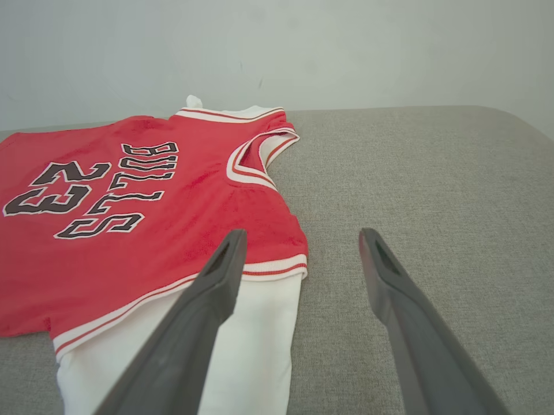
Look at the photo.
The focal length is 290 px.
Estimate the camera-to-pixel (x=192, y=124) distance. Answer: 37.2 cm.
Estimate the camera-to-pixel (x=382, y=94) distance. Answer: 55.8 cm.
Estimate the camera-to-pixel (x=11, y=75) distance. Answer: 62.7 cm.
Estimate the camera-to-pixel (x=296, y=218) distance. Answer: 23.2 cm.
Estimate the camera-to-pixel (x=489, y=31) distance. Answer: 46.1 cm.
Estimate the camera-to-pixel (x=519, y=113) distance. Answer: 54.1 cm.
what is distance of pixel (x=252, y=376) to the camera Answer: 15.3 cm.
